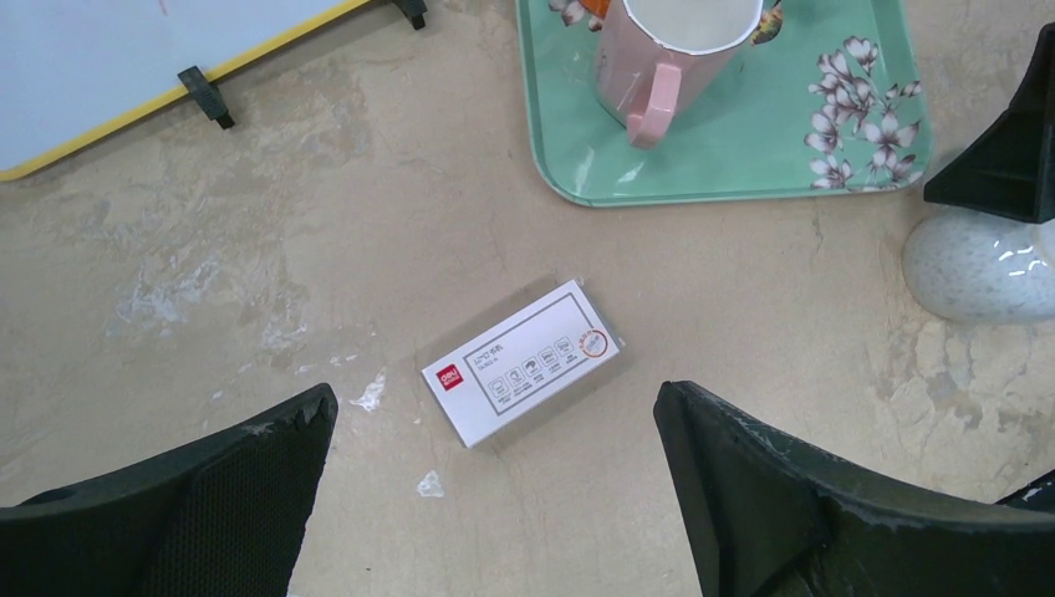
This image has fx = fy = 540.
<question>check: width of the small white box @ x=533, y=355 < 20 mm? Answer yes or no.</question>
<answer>no</answer>
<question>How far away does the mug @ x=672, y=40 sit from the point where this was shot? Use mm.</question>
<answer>299 mm</answer>
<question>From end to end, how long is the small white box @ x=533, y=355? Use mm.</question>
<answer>110 mm</answer>
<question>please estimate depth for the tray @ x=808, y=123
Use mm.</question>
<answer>409 mm</answer>
